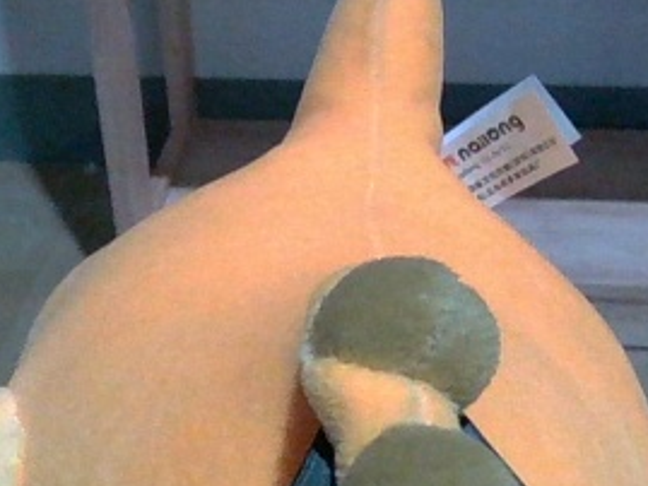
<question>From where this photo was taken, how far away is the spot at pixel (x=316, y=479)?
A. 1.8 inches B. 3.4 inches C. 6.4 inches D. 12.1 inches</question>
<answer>B. 3.4 inches</answer>
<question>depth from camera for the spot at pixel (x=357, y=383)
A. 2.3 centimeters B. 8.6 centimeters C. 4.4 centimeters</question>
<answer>B. 8.6 centimeters</answer>
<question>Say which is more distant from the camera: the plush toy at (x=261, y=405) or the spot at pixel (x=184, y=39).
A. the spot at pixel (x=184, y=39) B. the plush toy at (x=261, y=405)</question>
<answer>A. the spot at pixel (x=184, y=39)</answer>
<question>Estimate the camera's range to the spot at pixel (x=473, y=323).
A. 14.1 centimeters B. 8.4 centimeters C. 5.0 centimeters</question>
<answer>B. 8.4 centimeters</answer>
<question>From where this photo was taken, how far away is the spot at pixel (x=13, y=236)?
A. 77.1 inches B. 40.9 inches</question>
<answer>B. 40.9 inches</answer>
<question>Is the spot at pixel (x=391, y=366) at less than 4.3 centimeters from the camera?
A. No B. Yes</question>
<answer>A. No</answer>
